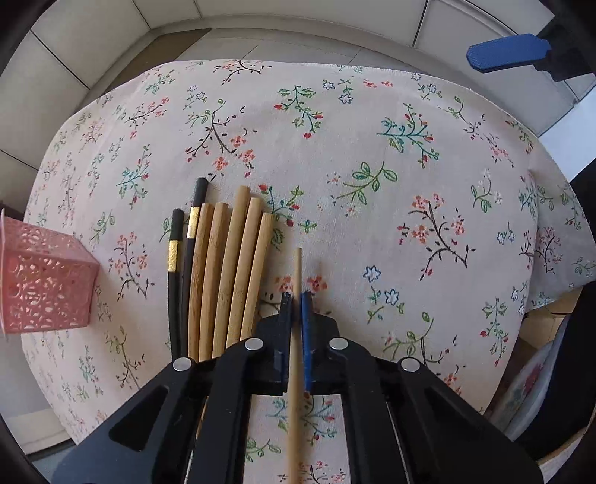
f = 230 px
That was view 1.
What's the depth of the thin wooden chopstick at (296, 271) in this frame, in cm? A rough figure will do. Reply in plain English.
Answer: In camera coordinates, the thin wooden chopstick at (296, 271) has a depth of 13 cm.
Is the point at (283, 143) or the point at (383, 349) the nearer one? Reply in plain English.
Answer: Of the two, the point at (283, 143) and the point at (383, 349), the one nearest the camera is the point at (383, 349).
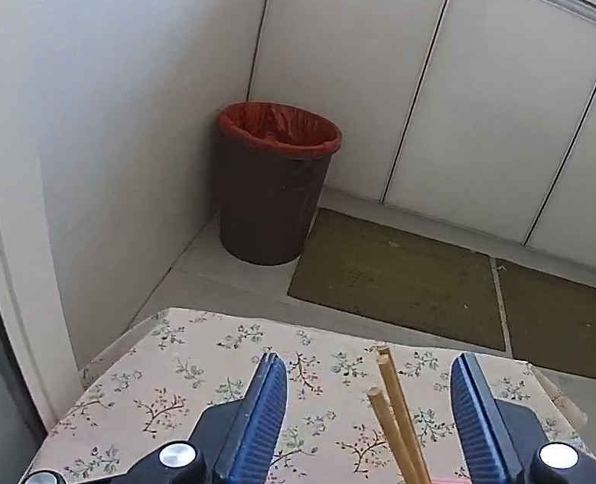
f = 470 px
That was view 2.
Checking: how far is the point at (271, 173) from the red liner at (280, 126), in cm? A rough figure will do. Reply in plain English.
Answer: The distance from the point at (271, 173) to the red liner at (280, 126) is 21 cm.
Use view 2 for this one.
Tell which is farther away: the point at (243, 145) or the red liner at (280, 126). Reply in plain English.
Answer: Of the point at (243, 145) and the red liner at (280, 126), the one with the larger depth is the red liner at (280, 126).
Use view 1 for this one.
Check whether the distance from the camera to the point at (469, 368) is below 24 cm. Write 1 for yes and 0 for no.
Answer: 1
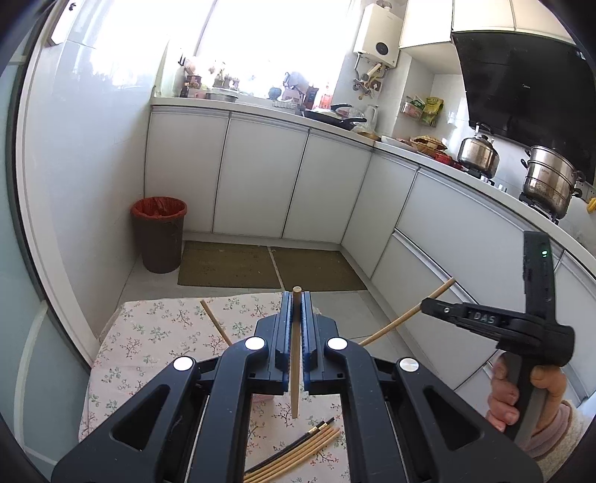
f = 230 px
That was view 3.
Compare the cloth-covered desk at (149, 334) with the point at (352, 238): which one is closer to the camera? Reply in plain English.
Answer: Of the cloth-covered desk at (149, 334) and the point at (352, 238), the shallower in depth is the cloth-covered desk at (149, 334).
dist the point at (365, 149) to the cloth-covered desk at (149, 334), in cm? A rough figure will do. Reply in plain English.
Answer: The cloth-covered desk at (149, 334) lies at a distance from the point at (365, 149) of about 129 cm.
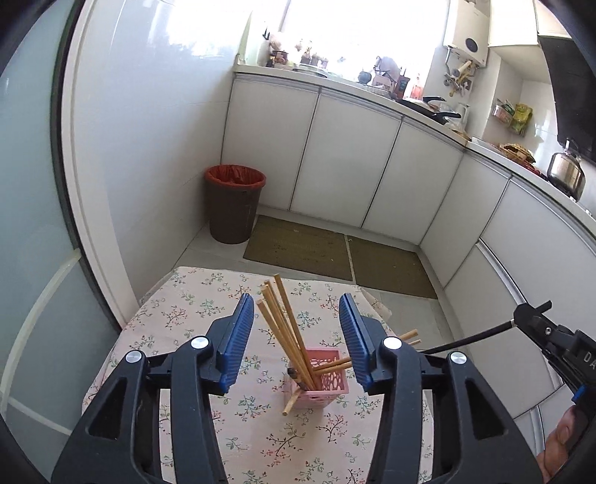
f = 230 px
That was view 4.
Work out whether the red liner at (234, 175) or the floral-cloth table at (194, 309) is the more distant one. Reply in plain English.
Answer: From the camera's viewpoint, the farther of the red liner at (234, 175) and the floral-cloth table at (194, 309) is the red liner.
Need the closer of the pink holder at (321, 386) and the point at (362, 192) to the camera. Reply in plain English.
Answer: Comparing the pink holder at (321, 386) and the point at (362, 192), the smaller distance from the camera belongs to the pink holder at (321, 386).
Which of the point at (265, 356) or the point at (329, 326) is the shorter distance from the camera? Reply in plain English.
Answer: Of the point at (265, 356) and the point at (329, 326), the one in front from the camera's view is the point at (265, 356).
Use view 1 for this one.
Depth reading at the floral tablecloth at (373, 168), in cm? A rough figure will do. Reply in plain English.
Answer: The floral tablecloth at (373, 168) has a depth from the camera of 14 cm.
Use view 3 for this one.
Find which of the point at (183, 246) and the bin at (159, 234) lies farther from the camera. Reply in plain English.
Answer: Depth comparison of the point at (183, 246) and the bin at (159, 234): the farther is the point at (183, 246).
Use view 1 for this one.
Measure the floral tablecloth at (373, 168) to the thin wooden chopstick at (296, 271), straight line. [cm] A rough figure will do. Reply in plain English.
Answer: Measured in 3D, the distance from the floral tablecloth at (373, 168) to the thin wooden chopstick at (296, 271) is 8 cm.
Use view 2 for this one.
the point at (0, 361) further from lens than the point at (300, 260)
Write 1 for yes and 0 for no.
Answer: 0
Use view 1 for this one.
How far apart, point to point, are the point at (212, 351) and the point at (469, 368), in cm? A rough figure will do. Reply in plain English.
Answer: The estimated distance from the point at (469, 368) to the point at (212, 351) is 17 cm.
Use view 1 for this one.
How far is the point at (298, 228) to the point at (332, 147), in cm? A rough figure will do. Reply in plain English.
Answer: The estimated distance from the point at (332, 147) to the point at (298, 228) is 6 cm.
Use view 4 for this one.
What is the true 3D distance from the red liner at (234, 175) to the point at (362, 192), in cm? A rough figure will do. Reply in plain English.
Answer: The vector from the red liner at (234, 175) to the point at (362, 192) has a length of 63 cm.
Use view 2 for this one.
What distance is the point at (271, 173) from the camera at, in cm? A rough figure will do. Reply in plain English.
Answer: Along the camera's viewing axis, the point at (271, 173) is 92 cm out.
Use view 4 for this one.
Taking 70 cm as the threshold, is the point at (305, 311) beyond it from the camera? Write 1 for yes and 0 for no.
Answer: 0
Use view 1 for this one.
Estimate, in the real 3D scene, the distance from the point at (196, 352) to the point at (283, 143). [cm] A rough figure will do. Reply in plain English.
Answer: The distance of the point at (196, 352) from the point at (283, 143) is about 15 cm.
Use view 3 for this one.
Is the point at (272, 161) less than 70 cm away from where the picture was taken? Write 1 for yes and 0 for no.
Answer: 0
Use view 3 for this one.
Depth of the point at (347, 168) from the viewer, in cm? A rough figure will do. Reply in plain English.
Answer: The depth of the point at (347, 168) is 122 cm.
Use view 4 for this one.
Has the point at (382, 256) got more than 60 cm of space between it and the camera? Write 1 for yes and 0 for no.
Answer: 1
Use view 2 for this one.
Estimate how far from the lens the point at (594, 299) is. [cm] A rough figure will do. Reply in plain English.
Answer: From where the picture was taken, the point at (594, 299) is about 115 cm away.
